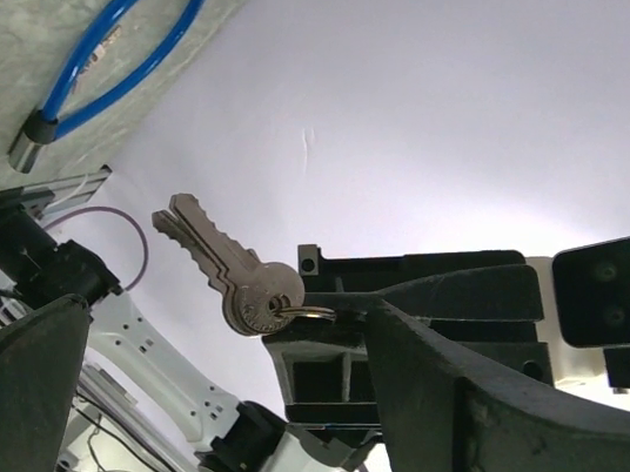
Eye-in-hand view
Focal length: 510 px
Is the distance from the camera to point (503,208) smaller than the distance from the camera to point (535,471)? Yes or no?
no
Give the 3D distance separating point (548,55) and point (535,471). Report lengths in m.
0.836 m
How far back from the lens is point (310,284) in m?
0.213 m
